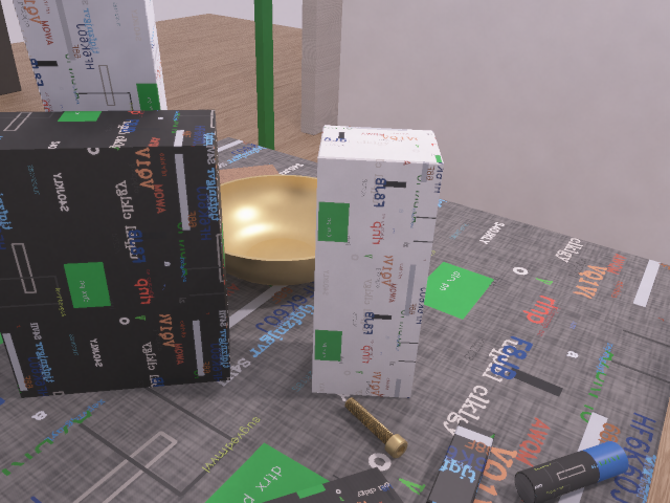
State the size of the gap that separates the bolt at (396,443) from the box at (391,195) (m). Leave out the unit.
0.010

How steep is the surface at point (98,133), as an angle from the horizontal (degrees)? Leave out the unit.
0

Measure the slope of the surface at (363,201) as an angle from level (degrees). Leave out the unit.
90

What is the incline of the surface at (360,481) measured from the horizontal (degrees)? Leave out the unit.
10

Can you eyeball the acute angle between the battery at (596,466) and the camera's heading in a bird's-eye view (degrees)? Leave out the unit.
68

